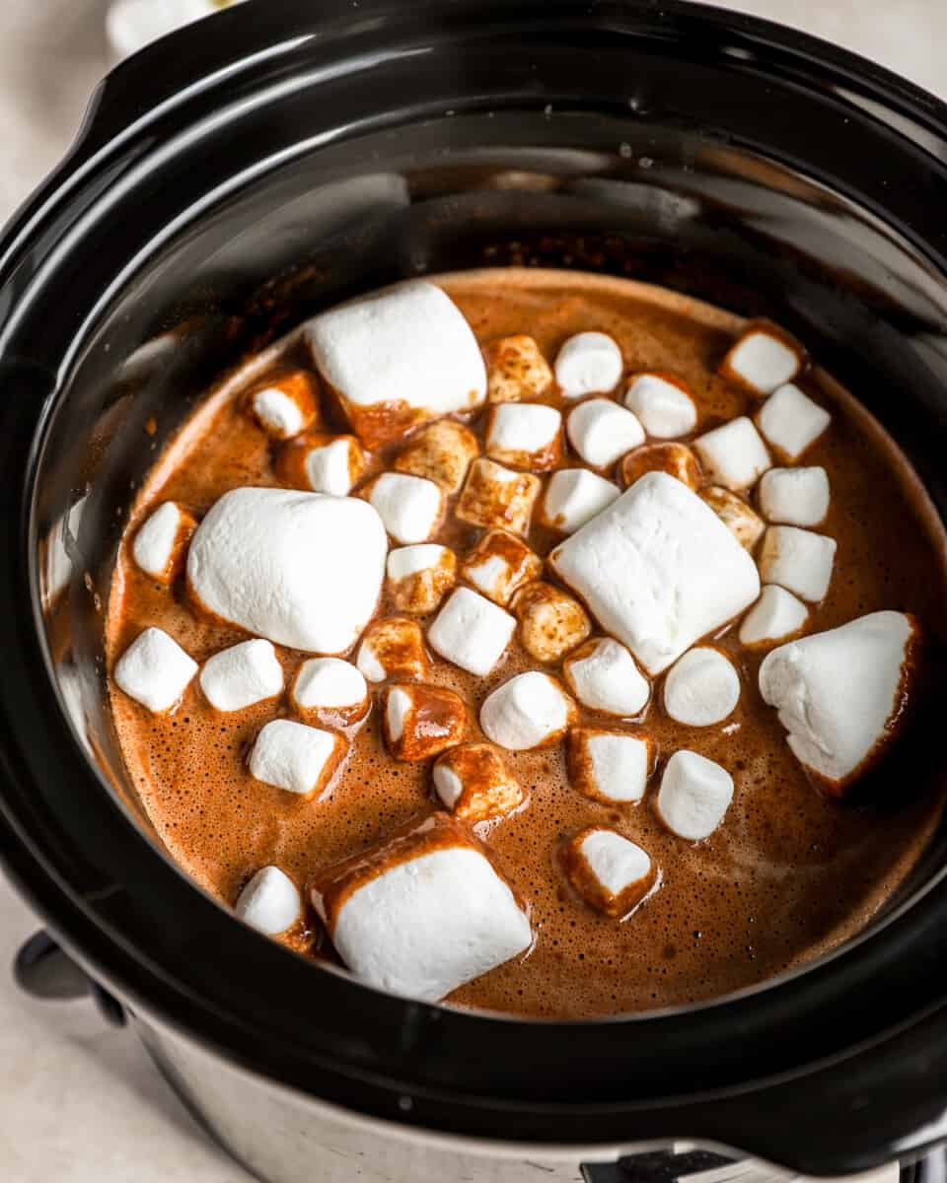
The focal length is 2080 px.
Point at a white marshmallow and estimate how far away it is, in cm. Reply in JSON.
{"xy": [657, 569], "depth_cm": 38.2}
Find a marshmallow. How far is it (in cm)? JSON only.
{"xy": [421, 911], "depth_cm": 34.8}
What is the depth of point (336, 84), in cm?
38.9
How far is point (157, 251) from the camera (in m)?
0.375
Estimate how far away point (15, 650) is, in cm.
33.5
